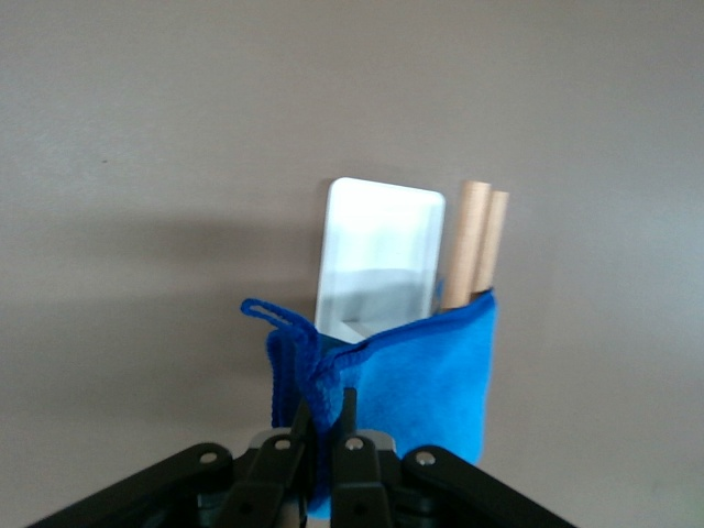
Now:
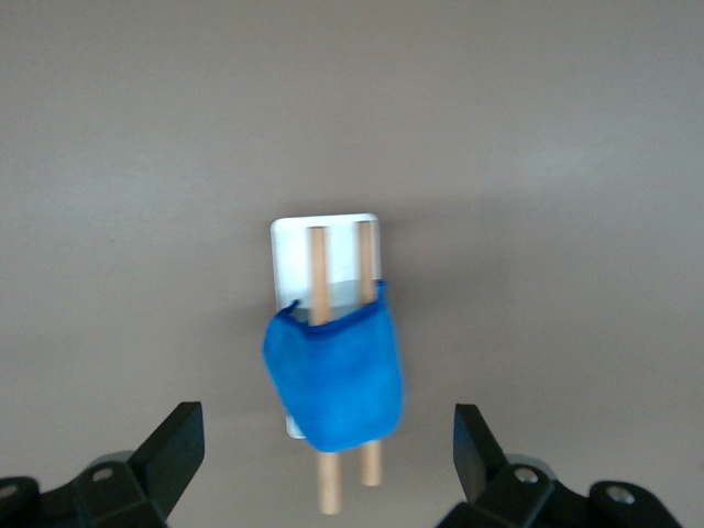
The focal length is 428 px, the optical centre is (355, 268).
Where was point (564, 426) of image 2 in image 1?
[566, 447]
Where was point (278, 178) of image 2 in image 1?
[347, 127]
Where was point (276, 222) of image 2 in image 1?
[337, 181]
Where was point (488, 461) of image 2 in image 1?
on the gripper
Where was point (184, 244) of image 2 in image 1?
[212, 187]
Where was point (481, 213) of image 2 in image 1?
[535, 215]
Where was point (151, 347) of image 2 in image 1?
[136, 326]
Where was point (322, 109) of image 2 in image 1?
[409, 57]
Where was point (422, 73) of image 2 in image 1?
[511, 49]
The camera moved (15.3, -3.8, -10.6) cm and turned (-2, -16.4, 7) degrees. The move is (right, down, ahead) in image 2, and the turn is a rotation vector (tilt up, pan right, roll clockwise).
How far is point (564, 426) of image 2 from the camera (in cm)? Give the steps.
In image 1: (566, 447)
Lens distortion: small
Corrected for the turn = (566, 447) rotated by (2, 16.4, -7) degrees = (770, 427)
Shift in x = 770 − 564 = 206 px
Pixels from centre = 770 − 355 = 415 px
Depth = (focal length × move right − pixels from centre × move ahead) ÷ shift = (428 × 15.3 − 415 × (-10.6)) ÷ 206 = (6548.4 − (-4399)) ÷ 206 = 10947.4 ÷ 206 = 53.1 cm
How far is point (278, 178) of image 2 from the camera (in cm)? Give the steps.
In image 1: (347, 127)
Lens distortion: small
Corrected for the turn = (347, 127) rotated by (2, 16.4, -7) degrees = (453, 100)
Shift in x = 453 − 278 = 175 px
Pixels from centre = 453 − 355 = 98 px
Depth = (focal length × move right − pixels from centre × move ahead) ÷ shift = (428 × 15.3 − 98 × (-10.6)) ÷ 175 = (6548.4 − (-1038.8)) ÷ 175 = 7587.2 ÷ 175 = 43.4 cm
